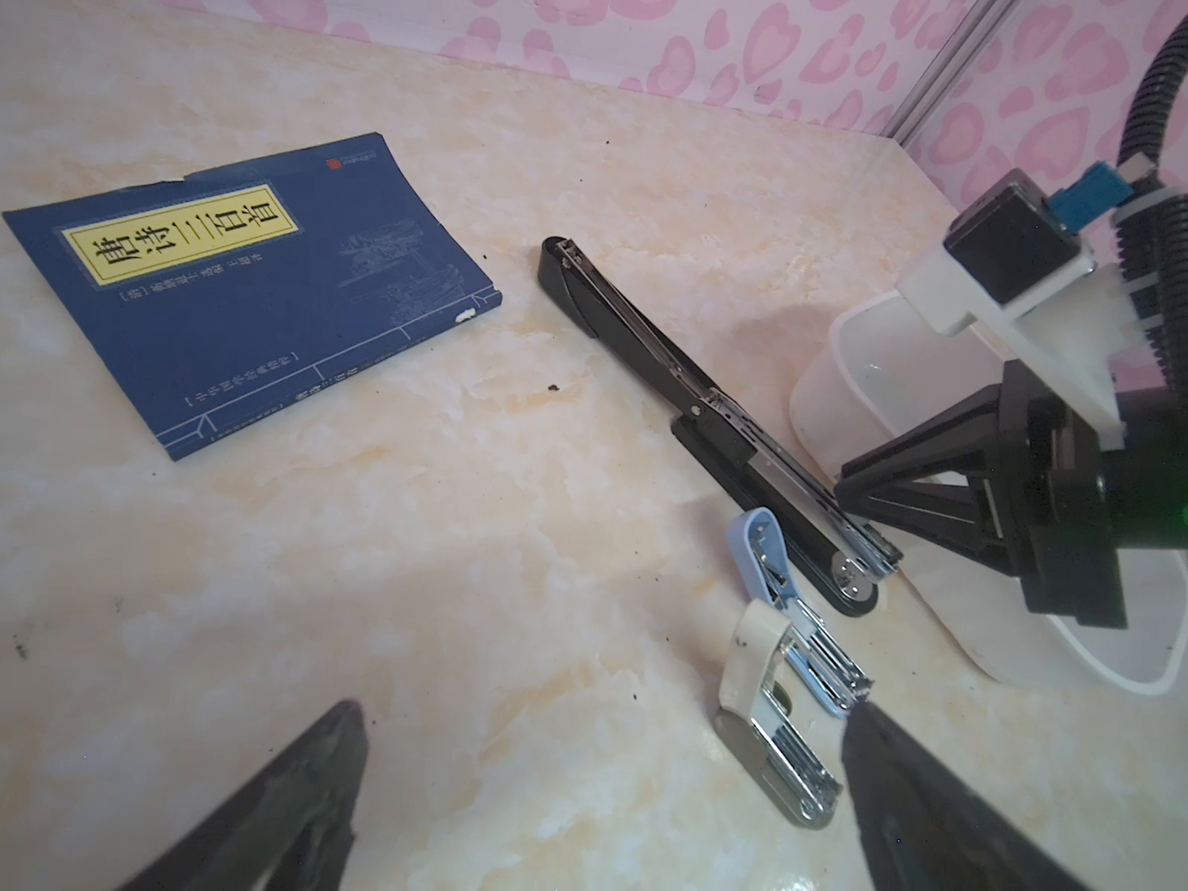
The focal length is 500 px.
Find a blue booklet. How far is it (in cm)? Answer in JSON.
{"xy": [249, 280], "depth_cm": 25.5}
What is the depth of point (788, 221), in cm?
50.1
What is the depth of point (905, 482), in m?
0.246
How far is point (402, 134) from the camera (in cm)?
37.2
